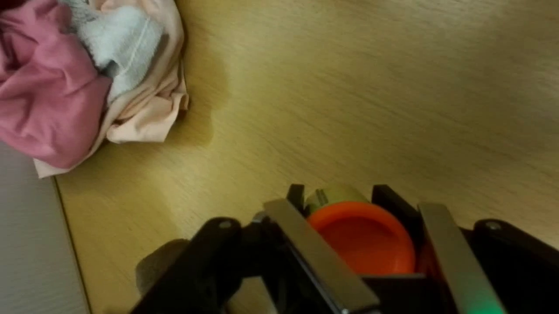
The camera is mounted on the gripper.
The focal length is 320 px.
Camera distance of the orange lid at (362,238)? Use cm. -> 12.9
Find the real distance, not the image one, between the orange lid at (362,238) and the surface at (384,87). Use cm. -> 12.8
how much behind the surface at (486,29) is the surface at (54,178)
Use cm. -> 18.8
